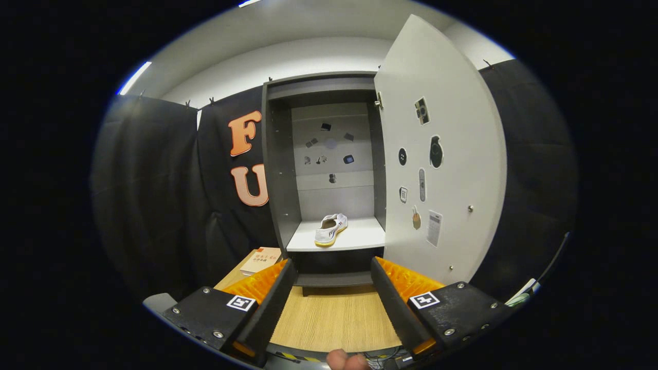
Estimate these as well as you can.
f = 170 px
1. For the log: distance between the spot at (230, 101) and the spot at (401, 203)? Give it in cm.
135.1 centimeters
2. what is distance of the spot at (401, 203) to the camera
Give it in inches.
14.5 inches
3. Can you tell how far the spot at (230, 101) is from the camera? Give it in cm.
90.7 centimeters
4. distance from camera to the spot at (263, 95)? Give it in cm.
40.8 centimeters
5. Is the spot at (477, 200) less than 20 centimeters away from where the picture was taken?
yes
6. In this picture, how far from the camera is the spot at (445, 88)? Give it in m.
0.135 meters
